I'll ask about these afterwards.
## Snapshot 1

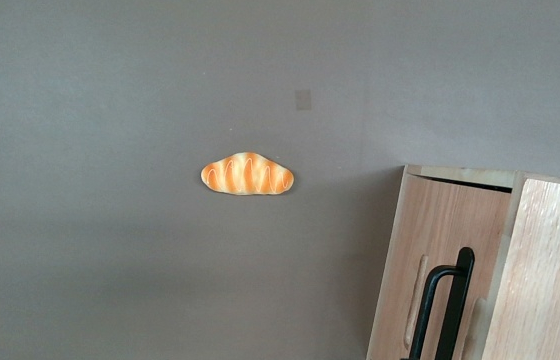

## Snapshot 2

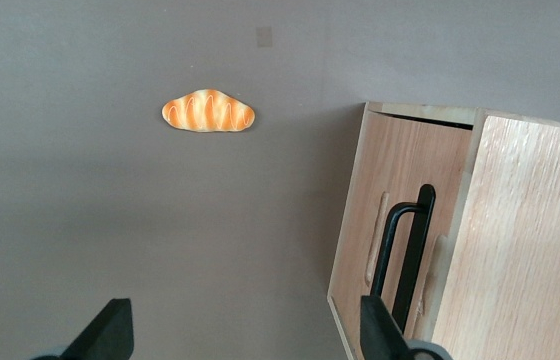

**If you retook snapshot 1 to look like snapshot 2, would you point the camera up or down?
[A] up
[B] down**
[B] down

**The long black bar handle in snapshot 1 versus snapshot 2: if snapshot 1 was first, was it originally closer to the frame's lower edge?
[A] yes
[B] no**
[A] yes

